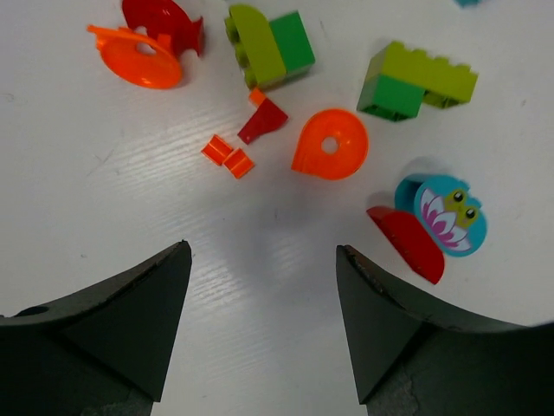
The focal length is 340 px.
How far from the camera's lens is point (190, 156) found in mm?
238

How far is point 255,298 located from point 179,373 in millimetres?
84

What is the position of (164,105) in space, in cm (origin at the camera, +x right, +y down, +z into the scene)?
(-7.6, -7.2, 23.2)

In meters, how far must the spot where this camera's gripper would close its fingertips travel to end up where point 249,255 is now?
0.105

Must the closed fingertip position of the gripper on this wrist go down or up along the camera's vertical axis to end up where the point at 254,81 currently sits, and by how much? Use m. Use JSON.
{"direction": "up", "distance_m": 0.100}

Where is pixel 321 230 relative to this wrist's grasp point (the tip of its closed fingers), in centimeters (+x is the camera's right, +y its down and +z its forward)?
(4.0, -0.3, 10.5)

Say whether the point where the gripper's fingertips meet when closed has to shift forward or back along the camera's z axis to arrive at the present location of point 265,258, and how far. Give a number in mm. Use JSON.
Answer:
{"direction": "forward", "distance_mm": 105}

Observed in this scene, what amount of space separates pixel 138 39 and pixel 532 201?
305mm

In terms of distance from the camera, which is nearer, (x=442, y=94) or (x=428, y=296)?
(x=428, y=296)

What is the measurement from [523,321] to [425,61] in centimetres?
23.0

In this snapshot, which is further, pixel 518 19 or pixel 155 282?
pixel 518 19

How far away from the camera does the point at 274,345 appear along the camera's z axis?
0.265 meters

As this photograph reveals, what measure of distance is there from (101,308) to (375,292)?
0.069 m

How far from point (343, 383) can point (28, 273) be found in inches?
9.99

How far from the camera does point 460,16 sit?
0.241 m

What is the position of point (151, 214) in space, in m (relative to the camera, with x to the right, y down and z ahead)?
(-0.089, 0.003, 0.242)

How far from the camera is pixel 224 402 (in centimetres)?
26.8

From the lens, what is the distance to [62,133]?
229mm

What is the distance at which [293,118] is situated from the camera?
24.1 cm

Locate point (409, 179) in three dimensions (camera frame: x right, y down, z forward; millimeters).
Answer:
(98, -22, 246)

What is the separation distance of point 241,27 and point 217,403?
272mm

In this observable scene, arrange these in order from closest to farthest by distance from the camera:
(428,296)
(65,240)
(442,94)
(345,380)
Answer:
(428,296), (442,94), (65,240), (345,380)

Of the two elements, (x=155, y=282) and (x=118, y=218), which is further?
(x=118, y=218)

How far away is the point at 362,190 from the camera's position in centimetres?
25.3

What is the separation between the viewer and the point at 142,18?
206mm

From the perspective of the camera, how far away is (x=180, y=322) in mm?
255

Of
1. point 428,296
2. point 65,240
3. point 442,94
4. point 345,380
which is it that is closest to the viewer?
point 428,296
